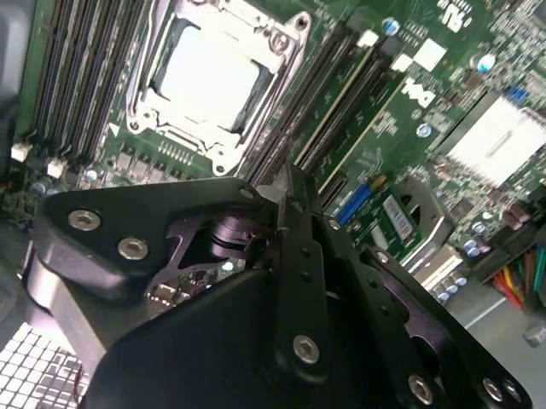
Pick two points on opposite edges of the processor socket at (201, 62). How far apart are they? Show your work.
Physical span ≈ 7.0 cm
Edges: (156, 39), (277, 102)
Apparent span = √((277 - 156)² + (102 - 39)²) = 136 px
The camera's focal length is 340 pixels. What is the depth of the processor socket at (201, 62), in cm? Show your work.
Depth = focal length · physical span / apparent span = 340 · 7.0 / 136 = 17.5 cm
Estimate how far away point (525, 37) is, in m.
0.172
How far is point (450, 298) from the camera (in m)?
0.268
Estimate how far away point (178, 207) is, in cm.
9.3
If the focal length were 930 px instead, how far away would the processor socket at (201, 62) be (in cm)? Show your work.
Depth = focal length · physical span / apparent span = 930 · 7.0 / 136 = 47.9 cm
